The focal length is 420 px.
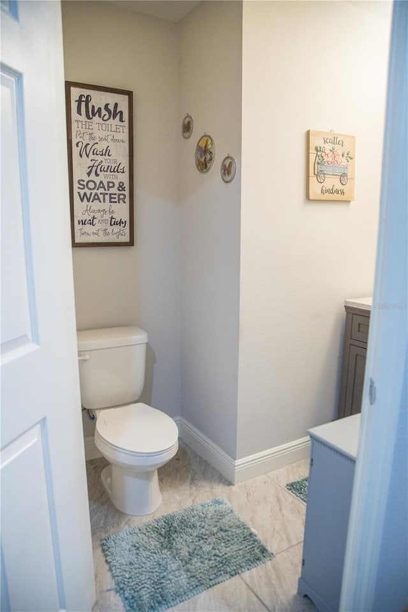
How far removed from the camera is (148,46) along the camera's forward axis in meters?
2.25

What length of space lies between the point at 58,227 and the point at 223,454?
61.4 inches

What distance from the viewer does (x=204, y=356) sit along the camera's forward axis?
7.74 feet

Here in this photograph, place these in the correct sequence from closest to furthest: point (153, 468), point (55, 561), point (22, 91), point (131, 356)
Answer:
point (22, 91)
point (55, 561)
point (153, 468)
point (131, 356)

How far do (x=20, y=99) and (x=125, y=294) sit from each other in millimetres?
1468

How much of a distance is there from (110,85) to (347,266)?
5.24 feet

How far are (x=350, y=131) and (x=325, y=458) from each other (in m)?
1.68

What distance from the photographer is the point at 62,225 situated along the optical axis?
1194mm

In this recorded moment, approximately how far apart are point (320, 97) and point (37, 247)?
165 centimetres

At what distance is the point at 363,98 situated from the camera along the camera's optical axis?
2.22m

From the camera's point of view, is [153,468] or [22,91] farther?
[153,468]

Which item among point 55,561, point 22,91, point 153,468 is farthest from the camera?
point 153,468

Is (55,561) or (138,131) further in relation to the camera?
(138,131)

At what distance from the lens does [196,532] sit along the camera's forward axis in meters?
1.82

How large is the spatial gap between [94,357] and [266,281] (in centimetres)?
93

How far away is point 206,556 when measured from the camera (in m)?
1.69

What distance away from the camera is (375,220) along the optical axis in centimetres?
242

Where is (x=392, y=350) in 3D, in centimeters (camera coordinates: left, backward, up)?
(-45, -101, -11)

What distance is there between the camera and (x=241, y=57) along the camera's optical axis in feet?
5.97

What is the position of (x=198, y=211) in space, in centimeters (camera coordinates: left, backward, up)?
(3, -227, 51)

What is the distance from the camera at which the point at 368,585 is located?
44.3 inches

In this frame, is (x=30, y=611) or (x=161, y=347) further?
(x=161, y=347)

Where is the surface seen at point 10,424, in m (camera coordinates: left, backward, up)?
(0.47, -1.02, -0.29)
